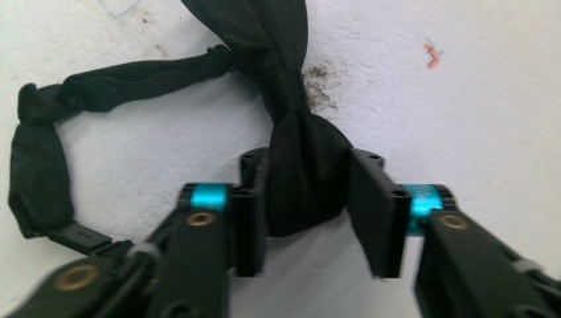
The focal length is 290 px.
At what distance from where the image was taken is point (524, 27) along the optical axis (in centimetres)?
12.7

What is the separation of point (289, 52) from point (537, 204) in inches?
4.63

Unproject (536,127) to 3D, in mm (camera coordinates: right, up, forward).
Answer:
(108, 13, 121)

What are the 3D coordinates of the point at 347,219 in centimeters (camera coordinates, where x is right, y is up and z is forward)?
(2.7, -2.4, 11.4)

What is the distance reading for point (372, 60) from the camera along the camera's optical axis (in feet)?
0.405

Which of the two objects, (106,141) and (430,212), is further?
(106,141)

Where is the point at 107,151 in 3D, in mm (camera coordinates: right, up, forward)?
(-69, 3, 115)

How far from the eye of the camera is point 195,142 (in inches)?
4.59

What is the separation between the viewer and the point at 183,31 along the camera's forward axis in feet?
0.406

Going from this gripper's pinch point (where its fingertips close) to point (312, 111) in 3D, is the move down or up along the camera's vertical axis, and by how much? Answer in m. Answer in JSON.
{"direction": "up", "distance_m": 0.027}

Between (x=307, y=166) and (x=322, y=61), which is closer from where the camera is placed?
(x=307, y=166)

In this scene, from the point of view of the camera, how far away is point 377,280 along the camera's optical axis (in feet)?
0.365

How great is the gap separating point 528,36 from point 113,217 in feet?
0.628

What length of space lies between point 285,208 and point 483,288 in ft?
0.172

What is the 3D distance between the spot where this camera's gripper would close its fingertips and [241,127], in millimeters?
33

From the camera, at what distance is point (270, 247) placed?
0.112m

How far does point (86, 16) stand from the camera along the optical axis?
124 millimetres

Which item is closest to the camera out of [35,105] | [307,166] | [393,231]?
[393,231]

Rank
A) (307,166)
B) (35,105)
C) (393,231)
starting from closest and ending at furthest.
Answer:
(393,231) → (307,166) → (35,105)

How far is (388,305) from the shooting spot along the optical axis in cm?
11.0

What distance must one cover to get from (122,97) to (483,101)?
0.151 metres

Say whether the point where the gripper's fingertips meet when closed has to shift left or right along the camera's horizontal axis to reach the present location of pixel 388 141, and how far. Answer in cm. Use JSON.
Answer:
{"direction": "right", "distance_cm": 3.5}

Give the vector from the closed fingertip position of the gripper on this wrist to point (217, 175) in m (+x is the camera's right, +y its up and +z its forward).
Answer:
(-0.035, 0.001, 0.001)

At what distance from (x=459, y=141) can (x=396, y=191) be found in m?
0.070

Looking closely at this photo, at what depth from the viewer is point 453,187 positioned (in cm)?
11.7

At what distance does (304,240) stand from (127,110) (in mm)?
90
